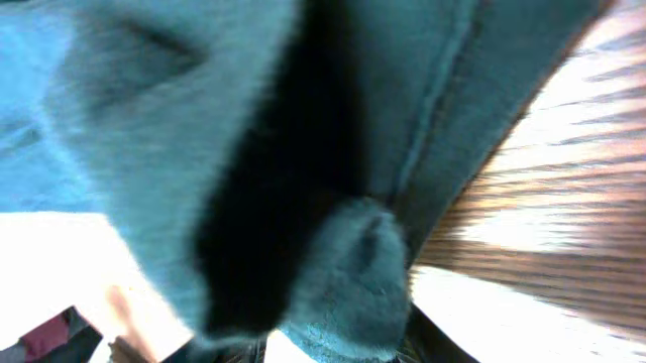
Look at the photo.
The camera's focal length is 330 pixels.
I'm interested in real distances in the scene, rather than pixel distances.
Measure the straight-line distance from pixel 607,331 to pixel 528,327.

That's roughly 0.7 inches.

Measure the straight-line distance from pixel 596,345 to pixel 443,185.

That's roughly 2.1 inches.

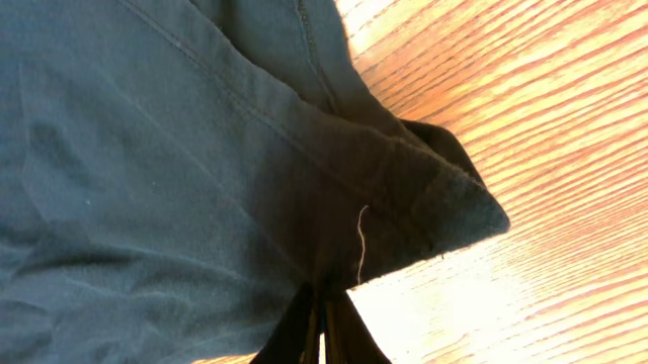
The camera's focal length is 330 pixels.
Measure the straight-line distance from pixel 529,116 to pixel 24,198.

That's roughly 13.2 inches.

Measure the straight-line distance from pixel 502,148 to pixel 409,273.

That's roughly 4.0 inches.

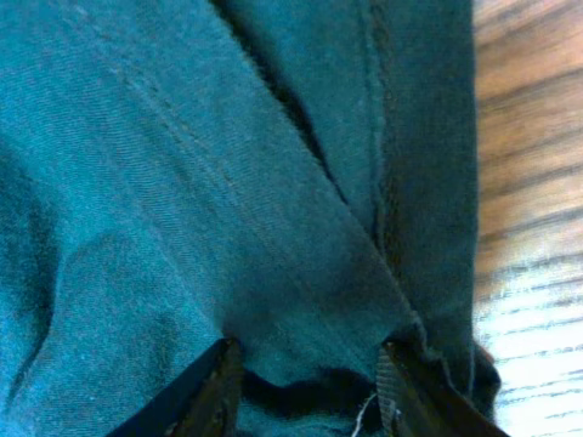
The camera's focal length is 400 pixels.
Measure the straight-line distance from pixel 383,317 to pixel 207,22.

That's roughly 2.8 inches.

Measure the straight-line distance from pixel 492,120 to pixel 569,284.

That's roughly 1.5 inches.

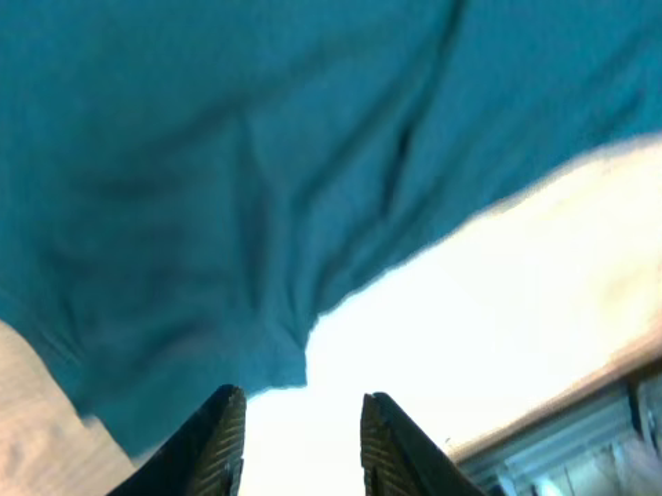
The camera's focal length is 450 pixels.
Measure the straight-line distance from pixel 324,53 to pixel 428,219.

That's roughly 5.2 inches.

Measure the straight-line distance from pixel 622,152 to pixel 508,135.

That's roughly 4.2 inches.

